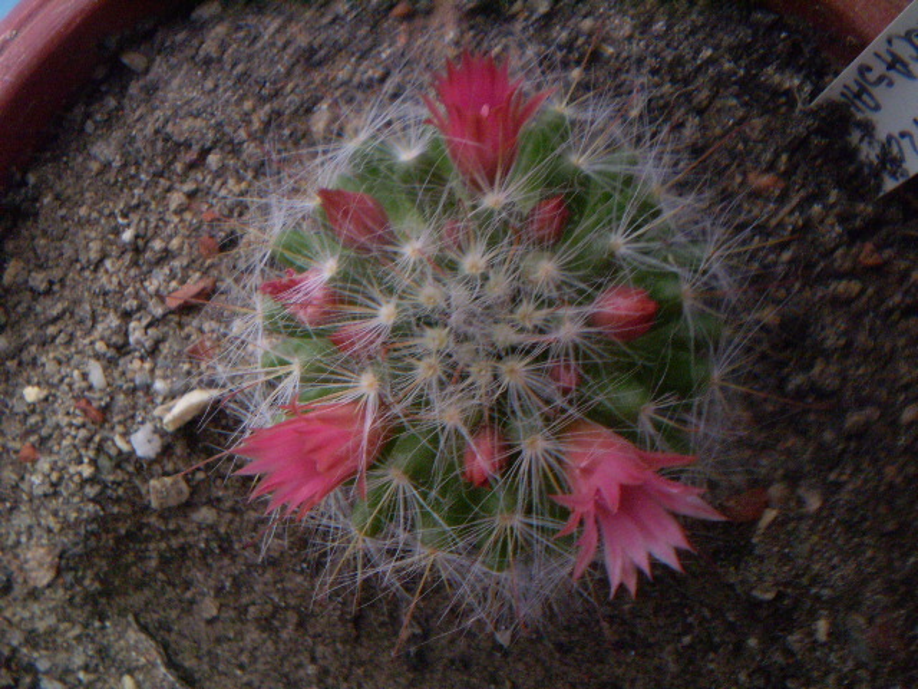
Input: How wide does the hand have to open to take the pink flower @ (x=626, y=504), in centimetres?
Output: 1.9 centimeters
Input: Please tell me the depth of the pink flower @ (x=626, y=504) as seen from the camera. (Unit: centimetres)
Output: 11.3 centimeters
